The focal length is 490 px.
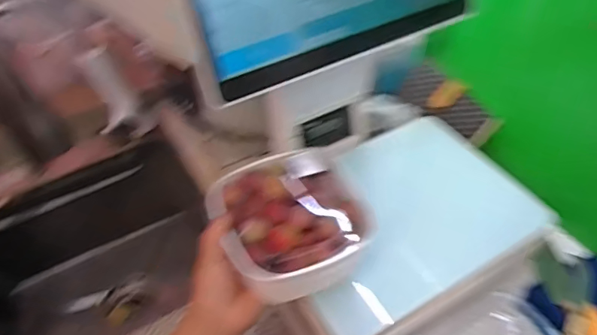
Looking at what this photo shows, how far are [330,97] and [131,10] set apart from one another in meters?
0.300

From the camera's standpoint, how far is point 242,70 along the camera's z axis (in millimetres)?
534

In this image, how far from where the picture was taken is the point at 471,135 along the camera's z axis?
31.80 inches

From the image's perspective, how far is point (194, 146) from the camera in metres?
0.992

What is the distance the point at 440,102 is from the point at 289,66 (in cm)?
36.6

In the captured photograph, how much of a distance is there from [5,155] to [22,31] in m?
0.402

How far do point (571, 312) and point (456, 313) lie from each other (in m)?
0.148

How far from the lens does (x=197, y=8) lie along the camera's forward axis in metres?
0.480

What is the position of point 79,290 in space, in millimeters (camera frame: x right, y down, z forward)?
(-455, 255, 1021)

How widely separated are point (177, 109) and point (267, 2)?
17.19 inches

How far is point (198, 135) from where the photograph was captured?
957mm

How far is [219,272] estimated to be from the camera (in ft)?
1.691

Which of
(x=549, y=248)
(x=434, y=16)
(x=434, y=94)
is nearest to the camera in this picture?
(x=434, y=16)

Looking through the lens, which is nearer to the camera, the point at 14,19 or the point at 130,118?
the point at 14,19

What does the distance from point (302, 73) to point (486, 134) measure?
379mm

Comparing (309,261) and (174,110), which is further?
(174,110)

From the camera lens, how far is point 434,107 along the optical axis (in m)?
0.841

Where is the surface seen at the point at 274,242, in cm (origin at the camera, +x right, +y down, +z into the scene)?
(-2.6, 7.9, 52.0)

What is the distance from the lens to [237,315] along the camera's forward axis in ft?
1.663

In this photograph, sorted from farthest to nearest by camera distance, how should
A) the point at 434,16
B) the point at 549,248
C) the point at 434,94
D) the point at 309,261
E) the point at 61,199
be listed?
the point at 61,199 → the point at 434,94 → the point at 549,248 → the point at 434,16 → the point at 309,261

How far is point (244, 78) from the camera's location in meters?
0.543

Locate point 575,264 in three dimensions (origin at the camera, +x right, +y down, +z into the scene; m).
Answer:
(0.399, 0.139, 0.709)

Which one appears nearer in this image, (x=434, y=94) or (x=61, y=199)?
(x=434, y=94)
